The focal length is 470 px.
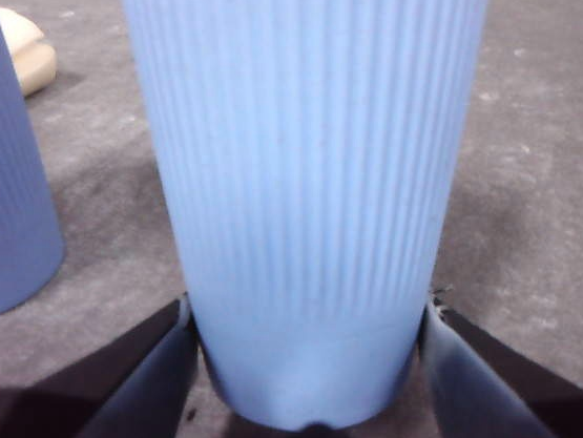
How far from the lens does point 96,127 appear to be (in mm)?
293

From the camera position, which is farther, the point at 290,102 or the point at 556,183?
the point at 556,183

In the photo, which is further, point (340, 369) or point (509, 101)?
point (509, 101)

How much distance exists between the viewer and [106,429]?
0.267 feet

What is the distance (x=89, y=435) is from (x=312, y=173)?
5.4 cm

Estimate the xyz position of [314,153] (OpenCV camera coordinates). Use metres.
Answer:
(0.004, -0.010, 0.074)

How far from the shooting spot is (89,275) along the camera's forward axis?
194mm

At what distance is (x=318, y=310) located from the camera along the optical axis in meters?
0.09

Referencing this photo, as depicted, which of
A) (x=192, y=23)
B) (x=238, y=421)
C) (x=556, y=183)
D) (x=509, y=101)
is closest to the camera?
(x=192, y=23)

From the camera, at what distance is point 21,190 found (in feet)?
0.55

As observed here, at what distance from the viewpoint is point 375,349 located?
10.2 centimetres

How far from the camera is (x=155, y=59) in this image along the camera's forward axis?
0.08m

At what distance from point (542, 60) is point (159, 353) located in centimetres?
34.5

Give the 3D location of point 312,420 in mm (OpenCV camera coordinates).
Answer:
(5, 47, 110)

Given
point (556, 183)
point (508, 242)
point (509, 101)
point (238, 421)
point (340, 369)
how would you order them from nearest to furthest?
1. point (340, 369)
2. point (238, 421)
3. point (508, 242)
4. point (556, 183)
5. point (509, 101)

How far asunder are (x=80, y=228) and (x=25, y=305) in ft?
0.15

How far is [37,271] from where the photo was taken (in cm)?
18.4

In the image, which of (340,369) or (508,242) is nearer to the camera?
(340,369)

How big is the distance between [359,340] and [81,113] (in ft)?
0.90

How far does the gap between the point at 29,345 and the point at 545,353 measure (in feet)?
0.57

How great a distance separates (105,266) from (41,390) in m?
0.13

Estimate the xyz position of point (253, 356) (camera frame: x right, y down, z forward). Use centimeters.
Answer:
(-0.8, 2.9, 10.2)

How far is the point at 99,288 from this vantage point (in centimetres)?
18.9
